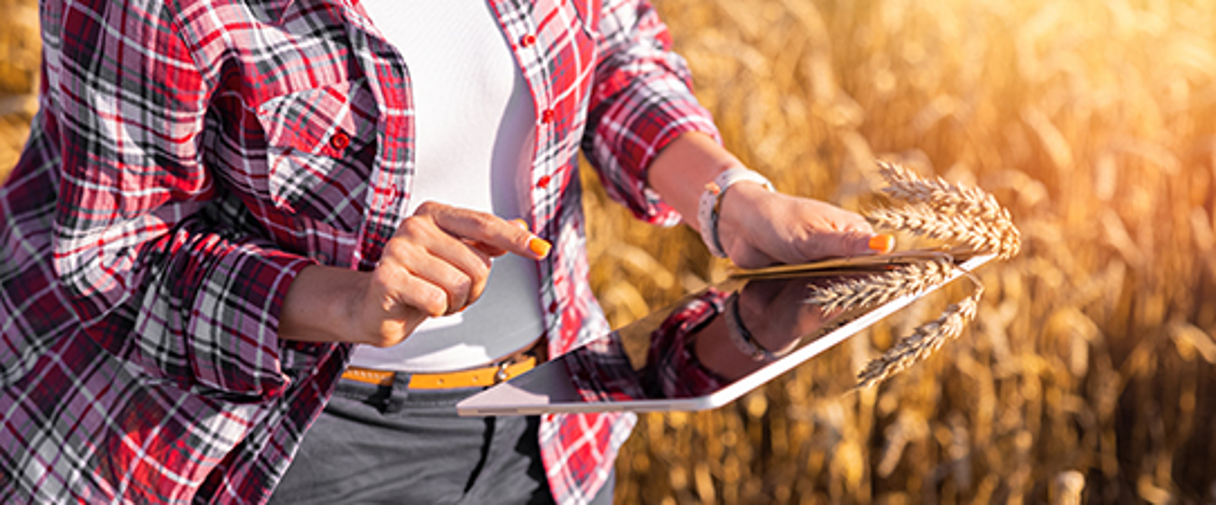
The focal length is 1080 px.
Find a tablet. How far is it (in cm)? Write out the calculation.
Location: (707, 342)
Edges: (461, 414), (990, 256)
Span in pixels = √((990 − 461)² + (414 − 256)²) = 552 px
True span ≈ 26.9 cm
Distance = focal length × true span ÷ span in pixels = 1080 × 26.9 ÷ 552 = 52.6 cm
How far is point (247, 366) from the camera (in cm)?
55.5
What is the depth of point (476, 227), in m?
0.497
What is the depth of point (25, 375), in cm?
60.2
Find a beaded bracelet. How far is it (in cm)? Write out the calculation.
Location: (716, 205)
Edges: (703, 239), (741, 167)
Span in pixels = √((741 − 703)² + (239 − 167)²) = 81 px
True span ≈ 4.8 cm
Distance = focal length × true span ÷ span in pixels = 1080 × 4.8 ÷ 81 = 64.0 cm
